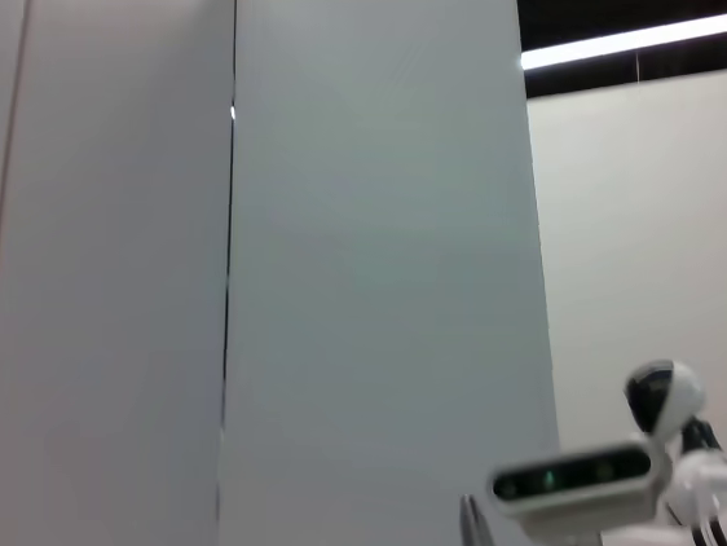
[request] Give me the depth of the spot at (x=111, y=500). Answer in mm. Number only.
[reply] 724
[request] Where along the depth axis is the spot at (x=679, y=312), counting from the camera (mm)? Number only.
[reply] 2989
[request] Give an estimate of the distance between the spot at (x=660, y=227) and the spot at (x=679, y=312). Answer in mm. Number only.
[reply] 359
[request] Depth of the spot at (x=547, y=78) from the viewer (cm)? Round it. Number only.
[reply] 506
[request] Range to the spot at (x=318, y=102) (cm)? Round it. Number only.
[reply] 109
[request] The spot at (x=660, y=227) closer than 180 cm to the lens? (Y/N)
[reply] N
